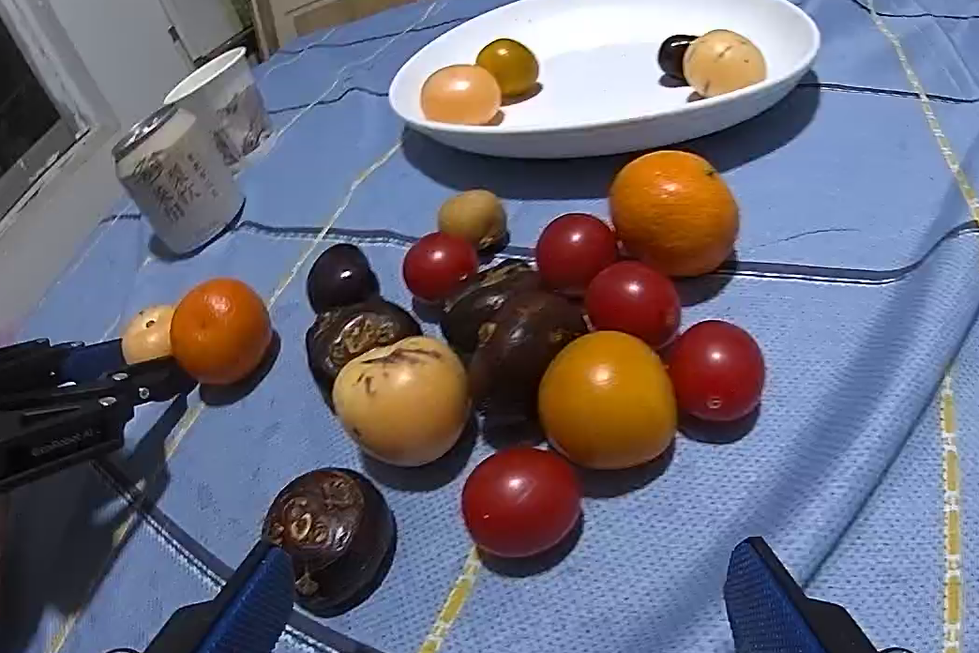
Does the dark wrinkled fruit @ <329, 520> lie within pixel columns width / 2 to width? no
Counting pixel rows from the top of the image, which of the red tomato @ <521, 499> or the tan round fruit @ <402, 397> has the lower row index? the tan round fruit
